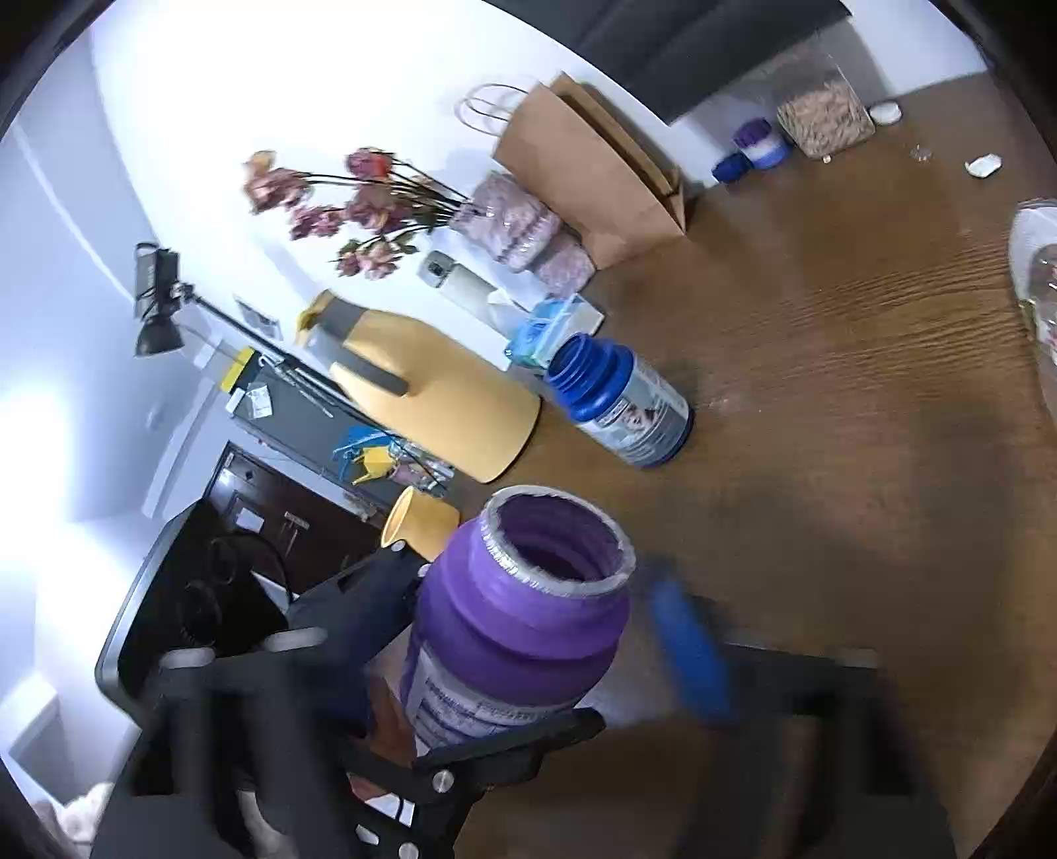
In a NumPy image array indexed as img[row, col] with row 0 at the top, is the row index of the blue jar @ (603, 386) smaller than that of the purple bottle @ (522, 610)?
A. no B. yes
Answer: B
Which of the yellow jug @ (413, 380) or the blue jar would throw a shadow covering more area if both stood equally far from a single light?
A. the yellow jug B. the blue jar
Answer: A
If objects were handed over in order from the top of the image to the bottom, which of the purple bottle @ (522, 610) or the yellow jug would be handed over last?
A. the purple bottle B. the yellow jug
Answer: A
If motion from the yellow jug's position to the blue jar's position continued one more equal step, would it end up to the right or left of the blue jar?
A. left B. right
Answer: B
If a ripple spread out evenly in all directions from the camera, which object would it pass first, the purple bottle @ (522, 610) or the yellow jug?
A. the purple bottle B. the yellow jug
Answer: A
